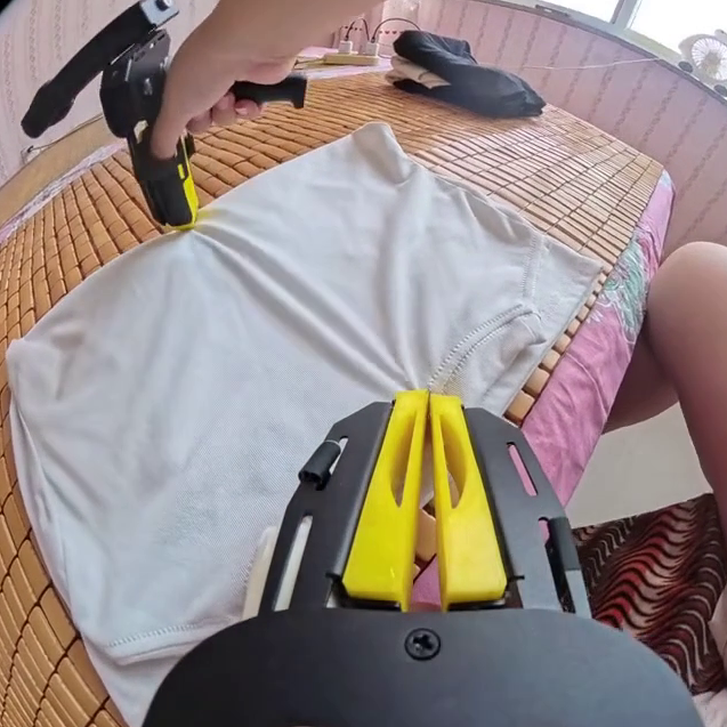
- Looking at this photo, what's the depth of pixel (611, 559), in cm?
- 26.5 centimetres
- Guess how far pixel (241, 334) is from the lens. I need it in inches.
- 9.1 inches
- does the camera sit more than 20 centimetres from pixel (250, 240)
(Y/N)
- Y
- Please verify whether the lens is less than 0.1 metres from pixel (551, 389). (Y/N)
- N
